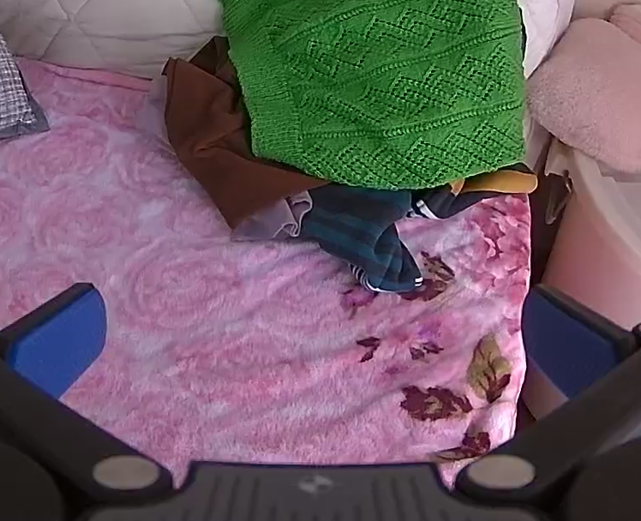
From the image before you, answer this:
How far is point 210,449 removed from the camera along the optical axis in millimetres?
559

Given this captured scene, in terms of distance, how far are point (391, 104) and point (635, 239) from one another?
33.5cm

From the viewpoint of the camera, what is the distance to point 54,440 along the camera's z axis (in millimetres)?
70

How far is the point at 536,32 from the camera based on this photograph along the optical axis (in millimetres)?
743

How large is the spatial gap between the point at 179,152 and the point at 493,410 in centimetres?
44.0

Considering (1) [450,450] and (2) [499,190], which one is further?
(2) [499,190]

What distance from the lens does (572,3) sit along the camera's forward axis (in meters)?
0.771

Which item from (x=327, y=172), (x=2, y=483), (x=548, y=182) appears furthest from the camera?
(x=548, y=182)

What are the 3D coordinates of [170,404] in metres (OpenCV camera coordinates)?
(-0.140, 0.141, 0.590)

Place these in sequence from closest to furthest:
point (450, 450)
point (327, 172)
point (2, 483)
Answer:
point (2, 483), point (450, 450), point (327, 172)

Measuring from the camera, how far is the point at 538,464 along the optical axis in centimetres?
6.7

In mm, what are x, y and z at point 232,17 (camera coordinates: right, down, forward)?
(-109, -296, 740)

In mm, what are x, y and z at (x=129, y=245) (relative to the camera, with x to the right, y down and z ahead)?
(-216, -13, 705)

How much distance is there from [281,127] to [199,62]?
17.7cm

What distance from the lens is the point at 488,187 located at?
716 millimetres

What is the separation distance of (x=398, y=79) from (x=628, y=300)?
0.387m

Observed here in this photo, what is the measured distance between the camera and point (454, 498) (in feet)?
0.207

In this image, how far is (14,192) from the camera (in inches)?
29.35

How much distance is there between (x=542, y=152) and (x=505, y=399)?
39.7 cm

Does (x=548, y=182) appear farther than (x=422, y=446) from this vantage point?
Yes

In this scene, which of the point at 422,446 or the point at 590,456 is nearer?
the point at 590,456

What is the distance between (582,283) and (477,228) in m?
0.202

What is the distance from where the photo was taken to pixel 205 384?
0.604 metres
